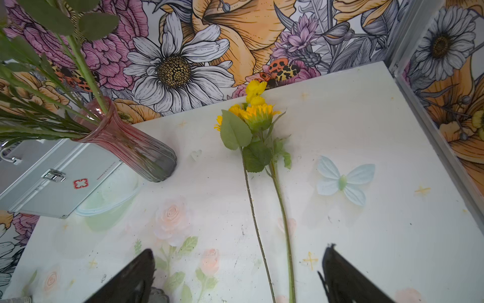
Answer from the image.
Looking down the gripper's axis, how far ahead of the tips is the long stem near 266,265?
Around 13.7 cm
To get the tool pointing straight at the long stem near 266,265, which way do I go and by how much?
Right by 5.2 cm and down by 21.9 cm
